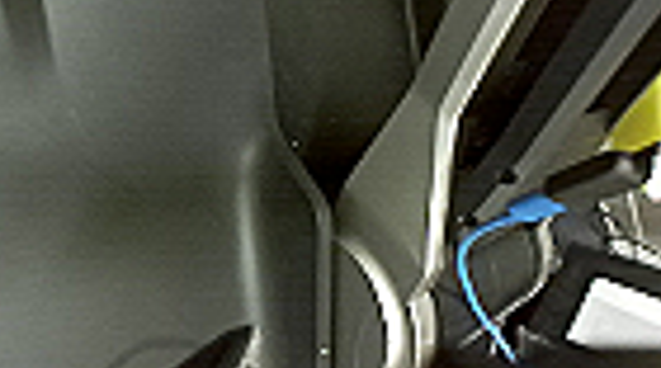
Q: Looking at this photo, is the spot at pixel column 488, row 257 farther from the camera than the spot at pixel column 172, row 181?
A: Yes.
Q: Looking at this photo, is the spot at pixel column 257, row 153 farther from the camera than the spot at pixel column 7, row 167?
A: Yes.
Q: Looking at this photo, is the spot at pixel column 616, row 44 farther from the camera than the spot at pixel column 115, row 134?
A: No.
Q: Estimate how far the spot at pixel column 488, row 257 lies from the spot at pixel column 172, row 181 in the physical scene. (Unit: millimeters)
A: 208
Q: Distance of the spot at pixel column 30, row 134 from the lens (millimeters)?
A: 190
